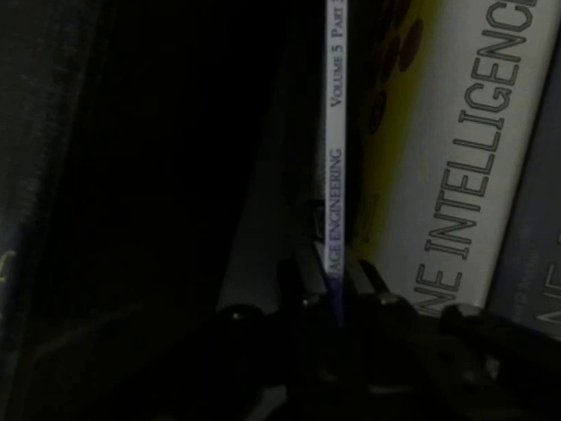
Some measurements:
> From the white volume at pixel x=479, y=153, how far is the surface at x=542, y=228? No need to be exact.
32 millimetres
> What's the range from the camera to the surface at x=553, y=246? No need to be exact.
168 millimetres
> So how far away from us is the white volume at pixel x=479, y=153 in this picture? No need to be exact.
167 millimetres
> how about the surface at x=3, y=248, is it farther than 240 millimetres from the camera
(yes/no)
no
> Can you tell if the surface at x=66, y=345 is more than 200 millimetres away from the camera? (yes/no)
no
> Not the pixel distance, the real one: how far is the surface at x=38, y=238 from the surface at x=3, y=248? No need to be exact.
9 millimetres
